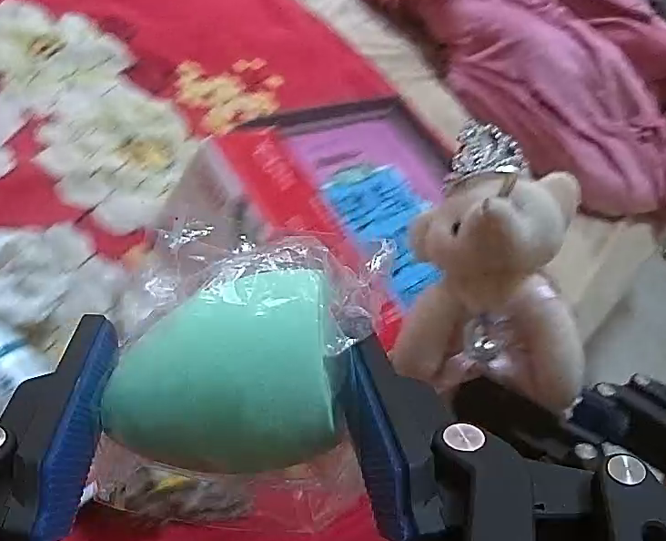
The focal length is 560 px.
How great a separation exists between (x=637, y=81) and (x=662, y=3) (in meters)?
1.140

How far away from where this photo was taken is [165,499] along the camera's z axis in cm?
26.5

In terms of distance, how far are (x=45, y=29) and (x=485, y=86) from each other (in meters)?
0.537

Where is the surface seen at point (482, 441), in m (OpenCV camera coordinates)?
(0.024, 0.027, 0.084)

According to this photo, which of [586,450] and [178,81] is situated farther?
[178,81]

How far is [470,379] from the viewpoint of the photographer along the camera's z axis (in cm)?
18.0

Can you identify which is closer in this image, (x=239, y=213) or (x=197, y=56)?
(x=239, y=213)

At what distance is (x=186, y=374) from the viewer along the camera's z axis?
96 millimetres

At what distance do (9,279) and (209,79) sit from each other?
316 mm

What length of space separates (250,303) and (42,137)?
0.366 metres

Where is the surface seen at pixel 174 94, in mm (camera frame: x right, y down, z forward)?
(-145, -162, 485)

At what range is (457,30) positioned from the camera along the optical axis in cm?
71.2

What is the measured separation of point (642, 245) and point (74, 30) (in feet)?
2.890

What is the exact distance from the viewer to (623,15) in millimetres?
797

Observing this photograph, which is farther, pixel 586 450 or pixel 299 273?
pixel 586 450

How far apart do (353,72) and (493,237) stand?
1.684 ft

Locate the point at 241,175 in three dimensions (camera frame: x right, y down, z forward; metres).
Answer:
(-0.057, -0.059, 0.345)

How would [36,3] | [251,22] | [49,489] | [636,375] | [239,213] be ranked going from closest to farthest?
[49,489] → [636,375] → [239,213] → [36,3] → [251,22]

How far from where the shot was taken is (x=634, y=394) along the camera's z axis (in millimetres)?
195

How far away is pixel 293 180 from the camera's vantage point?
0.369m

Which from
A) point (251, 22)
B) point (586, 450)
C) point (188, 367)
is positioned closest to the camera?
point (188, 367)

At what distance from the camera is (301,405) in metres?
0.099

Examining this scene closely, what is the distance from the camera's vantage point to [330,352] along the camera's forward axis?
10.5cm
